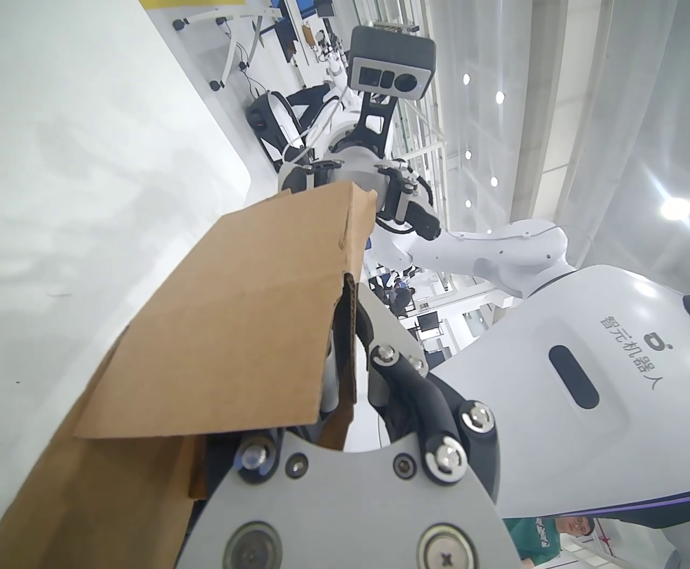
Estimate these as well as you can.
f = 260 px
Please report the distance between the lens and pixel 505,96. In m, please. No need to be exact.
4.3 metres
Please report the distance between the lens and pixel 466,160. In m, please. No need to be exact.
5.9 metres
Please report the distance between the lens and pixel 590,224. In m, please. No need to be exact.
4.2 metres
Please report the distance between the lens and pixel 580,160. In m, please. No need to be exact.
4.0 metres
